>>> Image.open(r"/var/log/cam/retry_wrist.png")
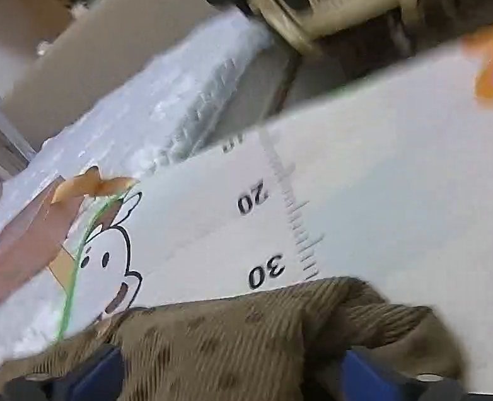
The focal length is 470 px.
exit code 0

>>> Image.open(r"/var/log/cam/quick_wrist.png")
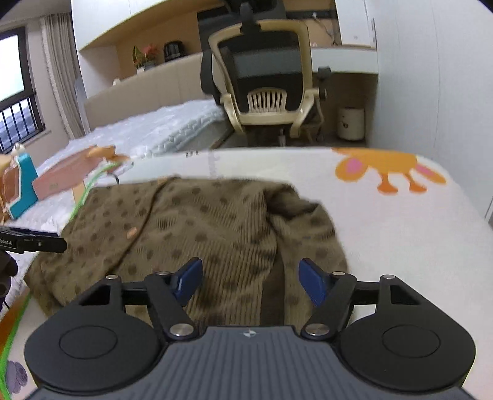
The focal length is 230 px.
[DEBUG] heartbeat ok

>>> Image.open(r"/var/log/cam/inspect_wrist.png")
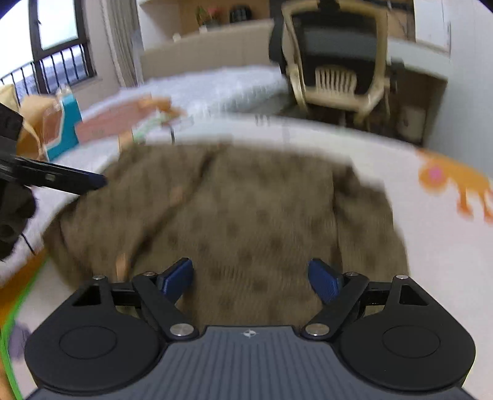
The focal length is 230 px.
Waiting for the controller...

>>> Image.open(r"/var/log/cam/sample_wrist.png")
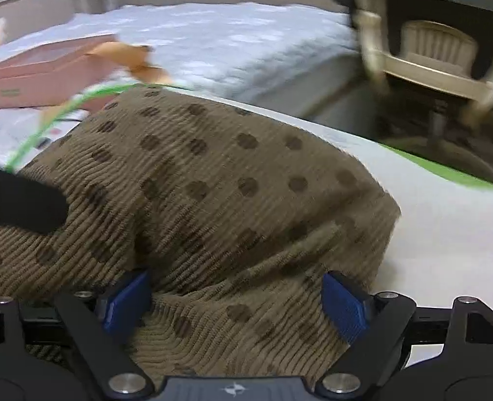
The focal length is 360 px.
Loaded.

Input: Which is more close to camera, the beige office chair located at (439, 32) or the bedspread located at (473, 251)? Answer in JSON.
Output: {"estimate": "bedspread"}
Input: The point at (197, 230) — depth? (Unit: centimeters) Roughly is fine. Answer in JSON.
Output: {"estimate_cm": 15}
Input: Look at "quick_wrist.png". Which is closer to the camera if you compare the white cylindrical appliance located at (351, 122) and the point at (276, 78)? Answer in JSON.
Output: {"estimate": "point at (276, 78)"}
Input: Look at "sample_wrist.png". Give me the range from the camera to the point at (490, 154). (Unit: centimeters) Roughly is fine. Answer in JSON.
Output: {"estimate_cm": 125}
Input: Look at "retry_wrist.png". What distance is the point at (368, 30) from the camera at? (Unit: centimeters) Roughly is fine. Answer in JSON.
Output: {"estimate_cm": 107}
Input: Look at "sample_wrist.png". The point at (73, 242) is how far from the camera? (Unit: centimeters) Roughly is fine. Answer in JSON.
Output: {"estimate_cm": 13}
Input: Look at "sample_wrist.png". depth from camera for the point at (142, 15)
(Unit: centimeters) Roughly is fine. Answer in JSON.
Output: {"estimate_cm": 126}
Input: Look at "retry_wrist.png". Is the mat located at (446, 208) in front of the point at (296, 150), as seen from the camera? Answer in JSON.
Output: {"estimate": true}
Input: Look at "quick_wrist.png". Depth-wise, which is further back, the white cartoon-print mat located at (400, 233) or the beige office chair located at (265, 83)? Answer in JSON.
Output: {"estimate": "beige office chair"}
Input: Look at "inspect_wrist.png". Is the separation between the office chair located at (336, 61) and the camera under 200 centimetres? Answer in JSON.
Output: {"estimate": true}
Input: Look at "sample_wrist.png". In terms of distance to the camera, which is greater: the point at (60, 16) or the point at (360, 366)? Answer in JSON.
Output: {"estimate": "point at (60, 16)"}
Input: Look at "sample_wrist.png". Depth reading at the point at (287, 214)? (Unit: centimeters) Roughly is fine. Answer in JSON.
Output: {"estimate_cm": 17}
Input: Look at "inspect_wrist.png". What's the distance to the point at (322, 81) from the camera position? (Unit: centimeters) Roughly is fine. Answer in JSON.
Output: {"estimate_cm": 90}
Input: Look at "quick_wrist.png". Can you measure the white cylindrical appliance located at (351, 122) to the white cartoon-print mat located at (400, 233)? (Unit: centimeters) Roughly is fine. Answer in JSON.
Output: {"estimate_cm": 169}
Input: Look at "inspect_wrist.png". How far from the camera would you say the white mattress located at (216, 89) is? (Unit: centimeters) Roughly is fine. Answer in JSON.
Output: {"estimate_cm": 79}
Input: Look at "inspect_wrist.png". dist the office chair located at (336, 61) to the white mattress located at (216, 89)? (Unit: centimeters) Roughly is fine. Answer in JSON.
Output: {"estimate_cm": 56}
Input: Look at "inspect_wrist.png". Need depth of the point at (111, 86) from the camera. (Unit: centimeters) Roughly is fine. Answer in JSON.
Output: {"estimate_cm": 197}
